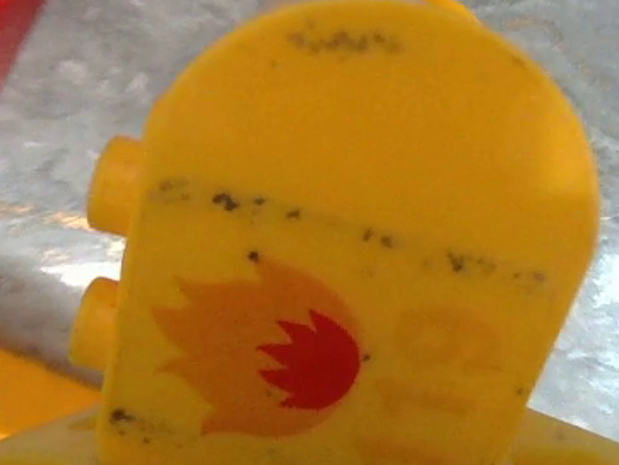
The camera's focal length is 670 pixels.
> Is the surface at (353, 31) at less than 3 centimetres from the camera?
nope
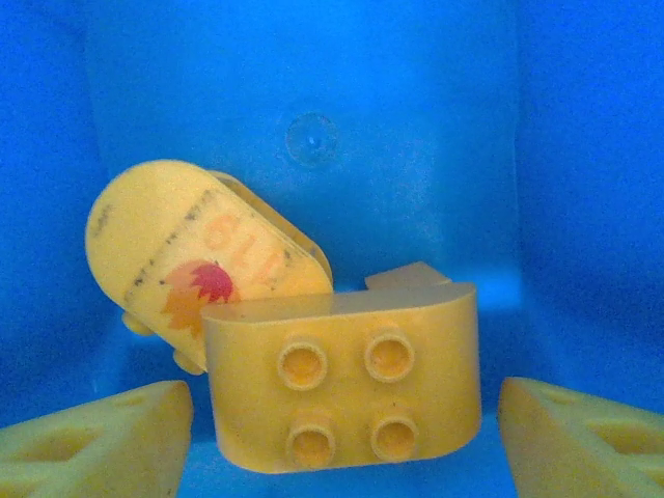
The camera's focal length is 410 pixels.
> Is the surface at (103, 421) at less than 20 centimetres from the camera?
yep
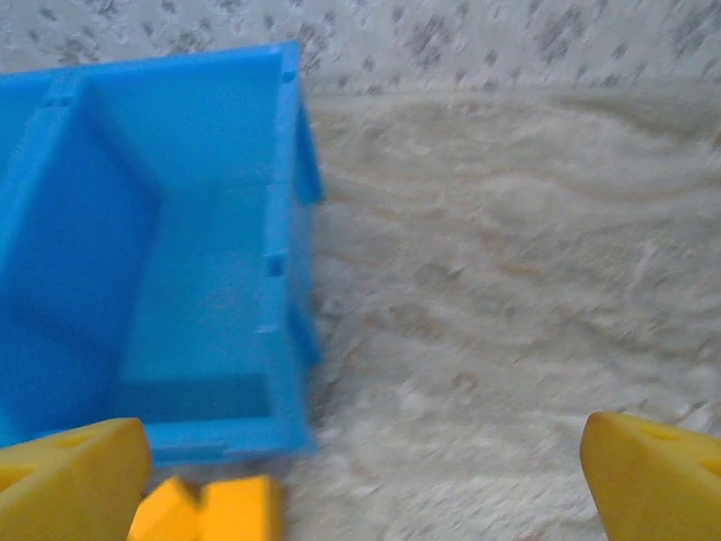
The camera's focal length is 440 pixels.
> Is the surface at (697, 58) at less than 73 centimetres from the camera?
yep
